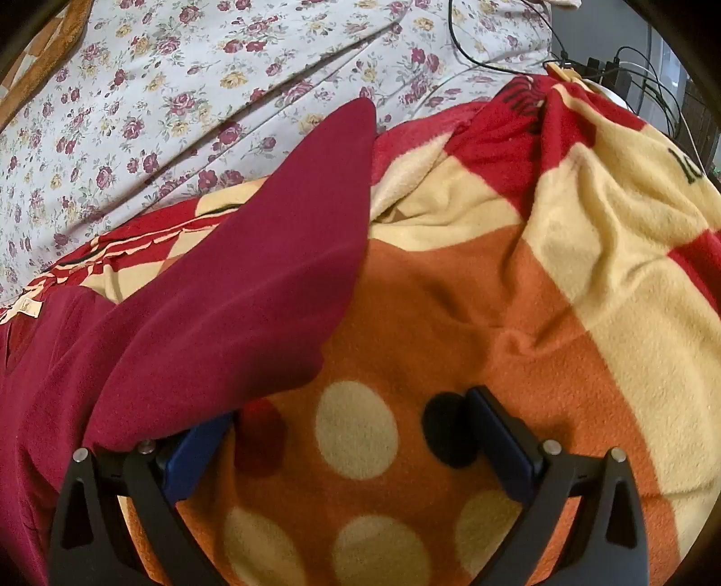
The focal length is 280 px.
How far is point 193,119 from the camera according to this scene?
19.1cm

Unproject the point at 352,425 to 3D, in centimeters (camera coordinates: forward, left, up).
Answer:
(9.9, -0.1, -4.5)

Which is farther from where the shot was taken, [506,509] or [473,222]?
[473,222]

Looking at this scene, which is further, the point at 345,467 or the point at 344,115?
the point at 344,115

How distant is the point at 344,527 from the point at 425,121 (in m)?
0.236

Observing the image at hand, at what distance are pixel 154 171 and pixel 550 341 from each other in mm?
341

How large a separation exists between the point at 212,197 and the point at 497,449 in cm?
28.2

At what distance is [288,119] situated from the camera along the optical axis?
216 millimetres

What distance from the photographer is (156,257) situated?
18.6 cm

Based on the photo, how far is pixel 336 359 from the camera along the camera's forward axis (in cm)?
11.8

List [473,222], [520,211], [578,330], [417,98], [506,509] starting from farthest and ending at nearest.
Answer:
[417,98] > [473,222] > [520,211] > [578,330] > [506,509]

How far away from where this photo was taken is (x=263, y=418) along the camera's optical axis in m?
0.099

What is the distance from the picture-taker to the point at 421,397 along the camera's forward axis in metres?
0.107

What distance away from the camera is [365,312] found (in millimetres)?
135

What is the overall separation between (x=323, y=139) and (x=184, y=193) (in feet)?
0.511

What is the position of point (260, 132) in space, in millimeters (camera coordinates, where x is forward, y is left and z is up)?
(217, 85, 169)

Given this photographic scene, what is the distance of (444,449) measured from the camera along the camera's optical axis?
92mm
